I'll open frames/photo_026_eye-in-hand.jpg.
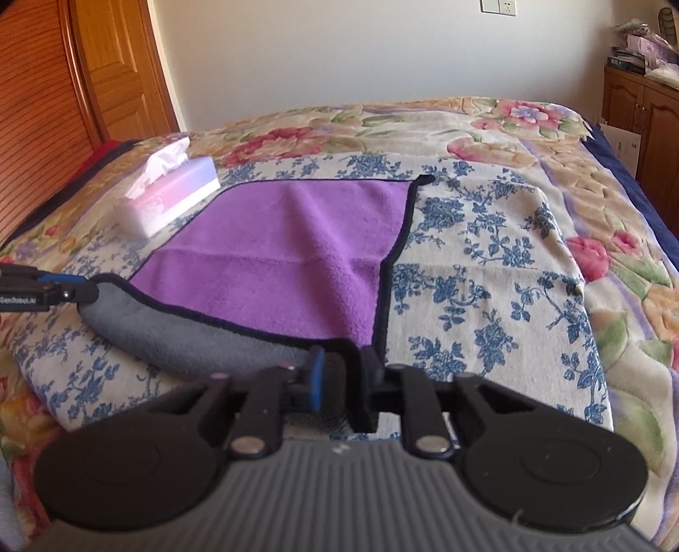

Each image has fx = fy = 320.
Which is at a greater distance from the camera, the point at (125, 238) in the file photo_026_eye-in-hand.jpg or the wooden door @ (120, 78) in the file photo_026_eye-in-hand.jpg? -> Probably the wooden door @ (120, 78) in the file photo_026_eye-in-hand.jpg.
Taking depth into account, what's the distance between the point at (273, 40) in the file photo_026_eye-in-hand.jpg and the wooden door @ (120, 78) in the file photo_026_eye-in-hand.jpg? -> 89.2 cm
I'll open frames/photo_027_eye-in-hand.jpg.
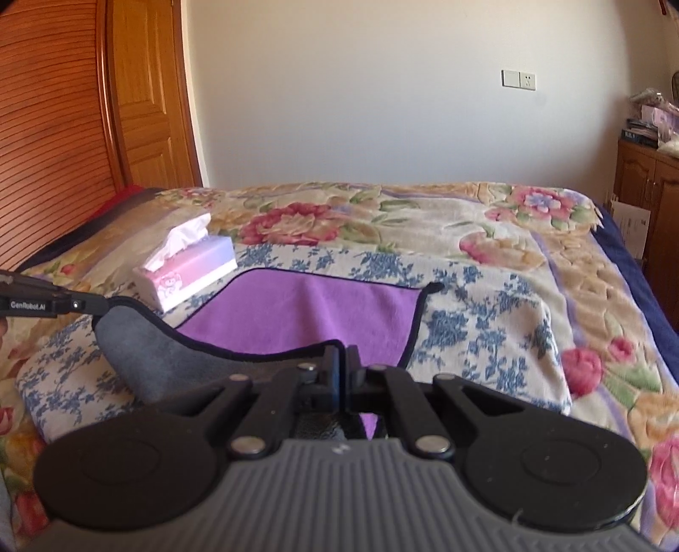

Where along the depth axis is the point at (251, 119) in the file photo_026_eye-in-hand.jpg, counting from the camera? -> 88.4 cm from the camera.
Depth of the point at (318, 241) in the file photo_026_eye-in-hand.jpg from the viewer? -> Looks like 26.6 cm.
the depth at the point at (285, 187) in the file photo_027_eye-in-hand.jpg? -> I'd estimate 95.0 cm.
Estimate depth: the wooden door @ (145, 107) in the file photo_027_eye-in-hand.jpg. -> 133.2 cm or so.
